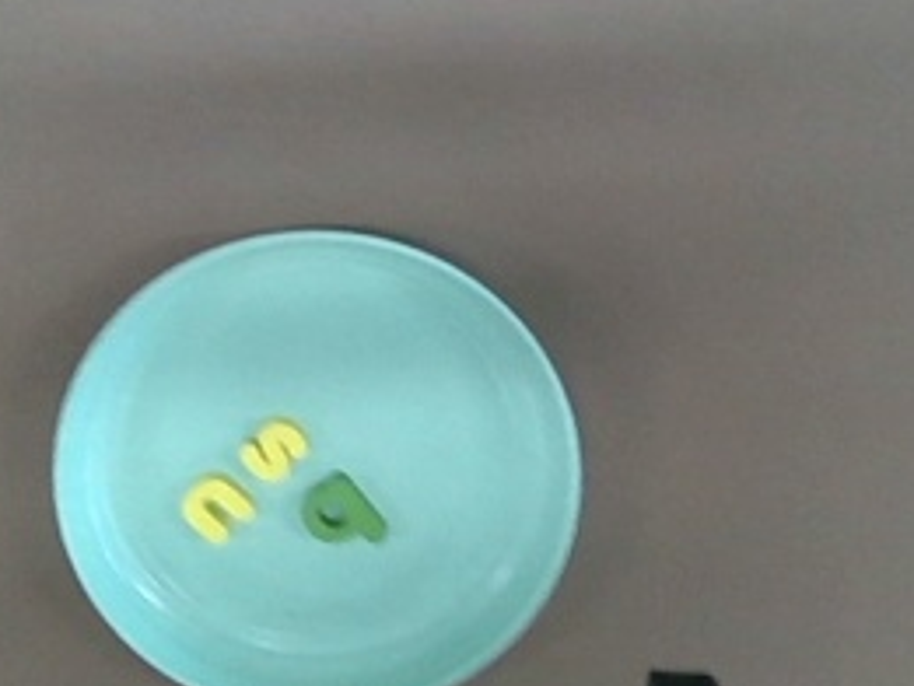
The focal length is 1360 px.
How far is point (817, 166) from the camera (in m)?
0.514
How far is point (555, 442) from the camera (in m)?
0.514
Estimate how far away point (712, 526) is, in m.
0.543
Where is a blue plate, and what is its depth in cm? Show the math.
Location: (320, 449)
Endpoints: (57, 476), (579, 476)
Size in the image = 579 - 57 = 522 px
Actual size ≈ 19.7 cm
Distance = focal length × actual size / size in the image = 1360 × 19.7 / 522 = 51.3 cm
